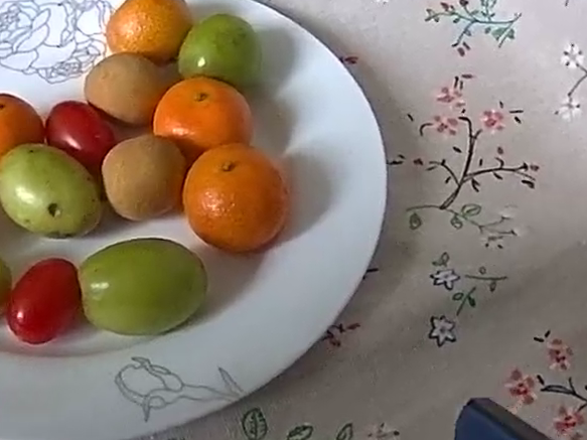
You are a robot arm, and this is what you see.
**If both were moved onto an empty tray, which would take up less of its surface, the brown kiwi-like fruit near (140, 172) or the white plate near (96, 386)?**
the brown kiwi-like fruit

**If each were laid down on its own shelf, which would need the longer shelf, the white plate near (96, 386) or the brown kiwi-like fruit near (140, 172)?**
the white plate

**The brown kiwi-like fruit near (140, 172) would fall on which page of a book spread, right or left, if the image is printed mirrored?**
right

